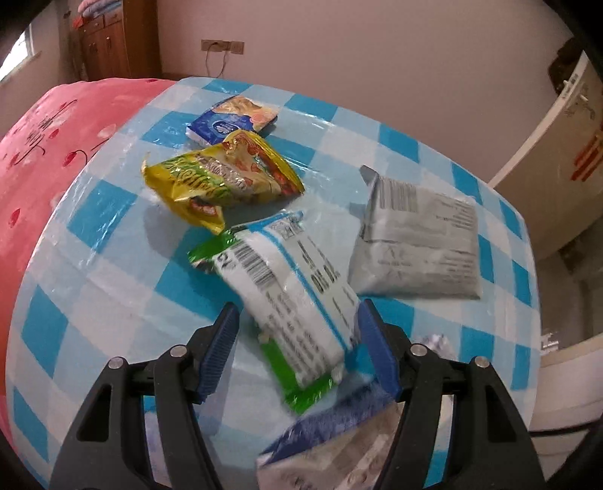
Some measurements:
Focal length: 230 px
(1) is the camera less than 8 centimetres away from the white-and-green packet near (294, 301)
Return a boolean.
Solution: false
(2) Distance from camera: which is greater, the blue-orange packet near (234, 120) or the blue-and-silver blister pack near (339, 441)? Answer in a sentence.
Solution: In terms of distance to the camera, between the blue-orange packet near (234, 120) and the blue-and-silver blister pack near (339, 441) the larger belongs to the blue-orange packet.
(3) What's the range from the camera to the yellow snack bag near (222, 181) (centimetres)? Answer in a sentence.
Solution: The estimated depth of the yellow snack bag near (222, 181) from the camera is 12.5 centimetres.
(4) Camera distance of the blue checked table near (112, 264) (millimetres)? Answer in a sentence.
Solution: From the lens, the blue checked table near (112, 264) is about 122 millimetres away.
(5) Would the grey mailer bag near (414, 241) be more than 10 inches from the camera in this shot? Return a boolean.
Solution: false
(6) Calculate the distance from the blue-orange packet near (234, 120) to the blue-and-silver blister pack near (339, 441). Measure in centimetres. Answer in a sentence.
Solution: The Euclidean distance from the blue-orange packet near (234, 120) to the blue-and-silver blister pack near (339, 441) measures 25.6 centimetres.
